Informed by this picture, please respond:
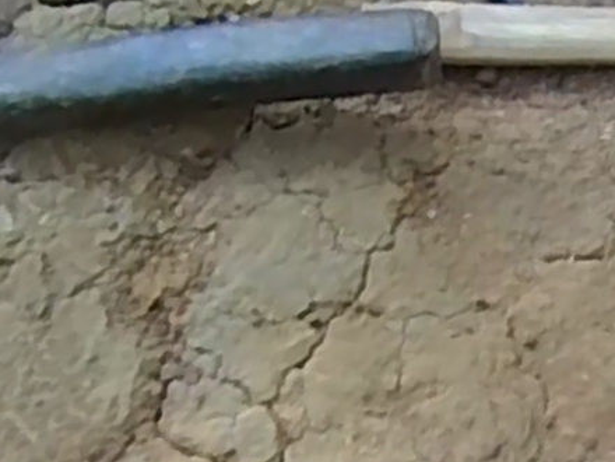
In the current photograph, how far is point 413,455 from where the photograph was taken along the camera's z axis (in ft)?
1.377

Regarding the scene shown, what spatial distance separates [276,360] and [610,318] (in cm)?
14.4

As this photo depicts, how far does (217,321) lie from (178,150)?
90 mm

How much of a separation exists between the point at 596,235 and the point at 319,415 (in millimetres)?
151

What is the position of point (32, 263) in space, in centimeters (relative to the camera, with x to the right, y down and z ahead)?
(-11.5, 1.4, 46.2)

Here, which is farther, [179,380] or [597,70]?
[597,70]

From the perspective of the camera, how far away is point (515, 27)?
51.5 centimetres

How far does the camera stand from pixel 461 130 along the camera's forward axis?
50.2 cm

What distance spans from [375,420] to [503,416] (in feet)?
0.171

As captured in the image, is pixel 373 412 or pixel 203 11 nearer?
pixel 373 412

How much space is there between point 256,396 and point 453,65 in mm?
192

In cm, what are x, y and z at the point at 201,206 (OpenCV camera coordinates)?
(-4.6, -1.0, 47.6)

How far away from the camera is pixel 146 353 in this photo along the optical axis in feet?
1.445

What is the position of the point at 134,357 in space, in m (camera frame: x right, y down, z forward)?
(-0.070, 0.051, 0.440)

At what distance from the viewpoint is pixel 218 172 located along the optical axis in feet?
1.594

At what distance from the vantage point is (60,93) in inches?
18.39

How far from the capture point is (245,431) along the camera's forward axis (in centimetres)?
42.2

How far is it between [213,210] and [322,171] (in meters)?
0.051

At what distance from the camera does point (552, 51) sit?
1.682ft

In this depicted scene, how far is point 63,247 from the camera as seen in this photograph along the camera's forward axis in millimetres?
463

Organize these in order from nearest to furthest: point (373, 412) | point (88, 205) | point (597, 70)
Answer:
point (373, 412) → point (88, 205) → point (597, 70)

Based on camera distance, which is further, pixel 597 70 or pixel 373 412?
pixel 597 70

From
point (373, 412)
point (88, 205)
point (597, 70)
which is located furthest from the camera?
point (597, 70)
